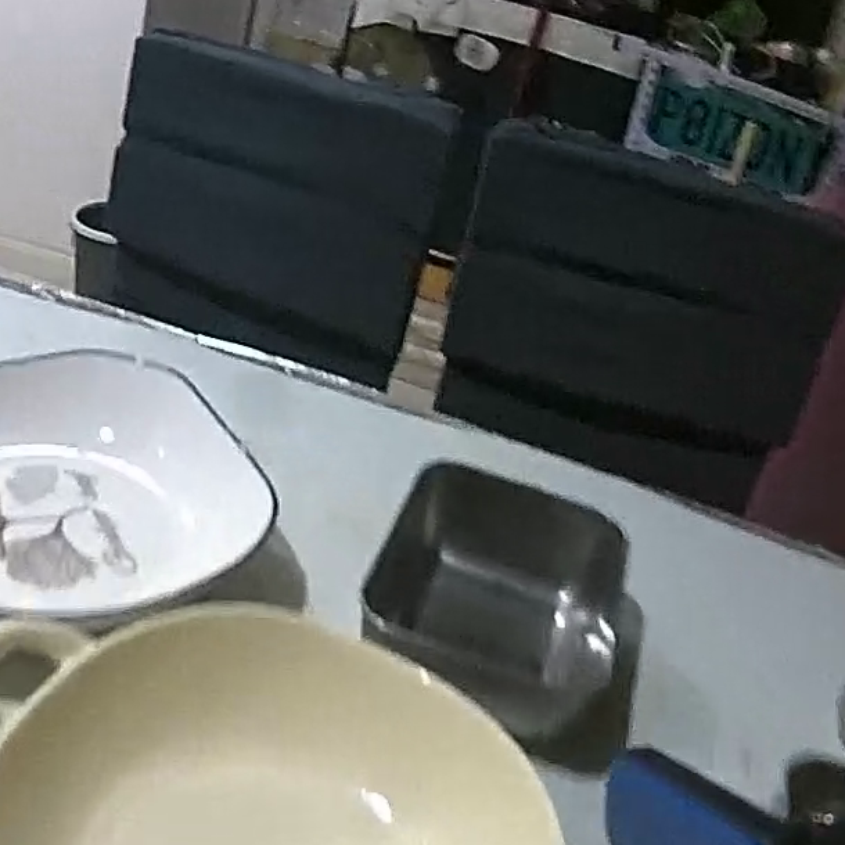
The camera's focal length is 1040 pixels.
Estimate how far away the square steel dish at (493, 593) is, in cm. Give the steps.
Real size ≈ 11.4 cm
Edges: (386, 537), (617, 655)
Size in the image = √((617 - 386)² + (655 - 537)²) = 259 px
Depth = focal length × real size / size in the image = 1040 × 11.4 / 259 = 45.8 cm
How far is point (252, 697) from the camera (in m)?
0.369
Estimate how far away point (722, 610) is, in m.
0.507
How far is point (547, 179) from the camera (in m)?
0.905
